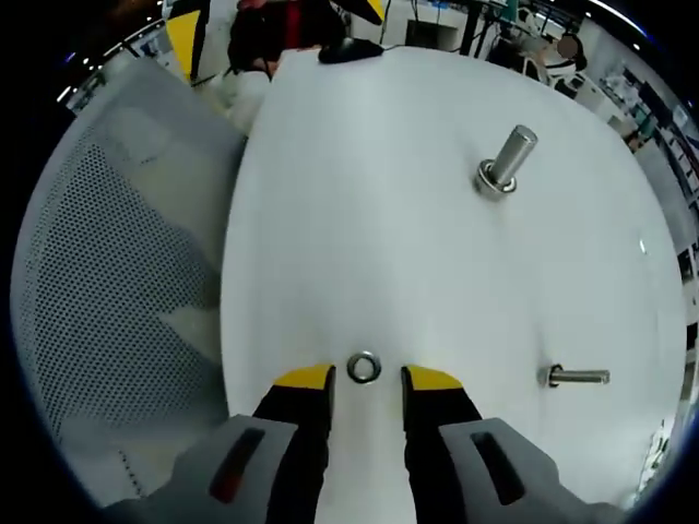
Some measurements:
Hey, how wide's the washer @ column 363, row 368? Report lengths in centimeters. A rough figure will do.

2 cm.

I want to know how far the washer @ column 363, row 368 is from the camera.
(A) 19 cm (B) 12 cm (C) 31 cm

B

